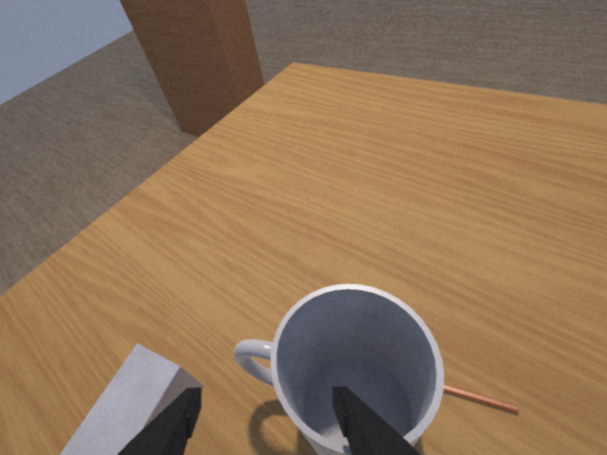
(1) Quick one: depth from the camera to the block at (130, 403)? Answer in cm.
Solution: about 22.2 centimetres
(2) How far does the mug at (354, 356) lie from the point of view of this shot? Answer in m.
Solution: about 0.272 metres
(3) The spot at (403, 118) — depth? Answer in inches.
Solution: about 18.5 inches
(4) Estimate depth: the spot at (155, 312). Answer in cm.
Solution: about 32.4 centimetres
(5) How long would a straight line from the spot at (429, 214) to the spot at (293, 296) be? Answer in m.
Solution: about 0.164 metres
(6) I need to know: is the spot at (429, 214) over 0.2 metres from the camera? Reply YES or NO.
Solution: YES
